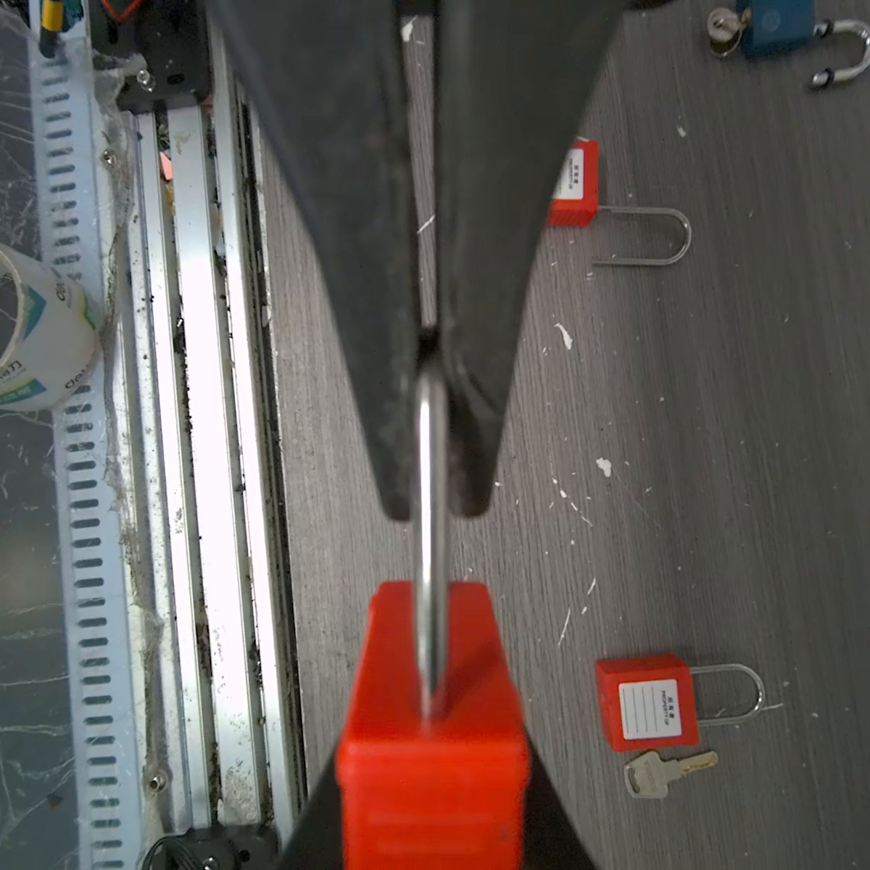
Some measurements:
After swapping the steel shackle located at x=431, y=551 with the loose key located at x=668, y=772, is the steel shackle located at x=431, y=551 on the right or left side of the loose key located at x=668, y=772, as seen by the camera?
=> right
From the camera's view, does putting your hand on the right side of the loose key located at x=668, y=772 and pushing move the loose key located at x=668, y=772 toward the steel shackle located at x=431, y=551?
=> yes
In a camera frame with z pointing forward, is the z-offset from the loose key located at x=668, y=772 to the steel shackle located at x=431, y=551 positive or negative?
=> negative
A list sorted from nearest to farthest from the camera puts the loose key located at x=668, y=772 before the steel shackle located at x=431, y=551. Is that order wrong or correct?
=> wrong
